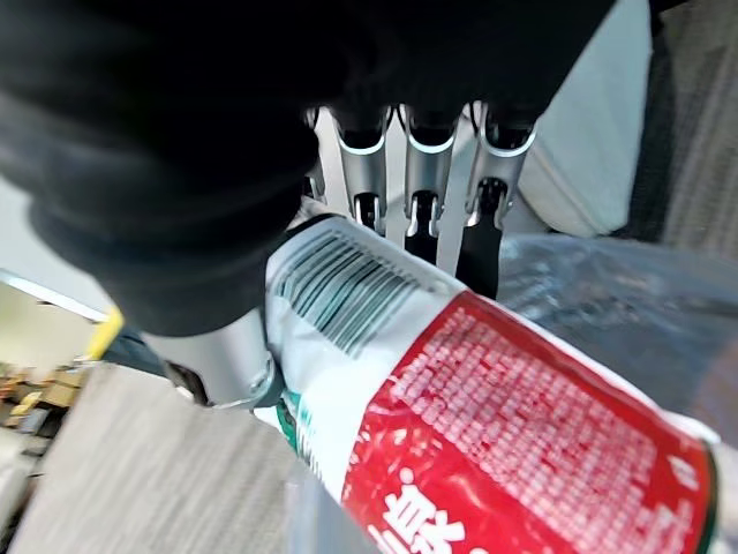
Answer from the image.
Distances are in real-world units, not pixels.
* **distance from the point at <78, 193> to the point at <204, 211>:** 17 mm
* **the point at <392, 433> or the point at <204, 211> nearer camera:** The point at <204, 211>
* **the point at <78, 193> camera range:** 52 mm
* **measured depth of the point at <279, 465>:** 626 mm
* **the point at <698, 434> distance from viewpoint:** 65 mm
